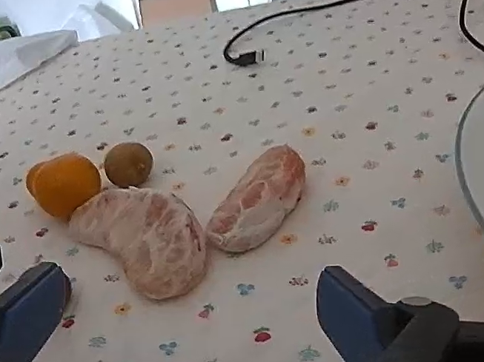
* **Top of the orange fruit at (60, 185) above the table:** 1.2 in
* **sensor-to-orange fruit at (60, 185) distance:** 11.8 in
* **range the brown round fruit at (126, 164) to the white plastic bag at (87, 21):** 58.9 in
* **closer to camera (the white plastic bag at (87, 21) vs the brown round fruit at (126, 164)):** the brown round fruit
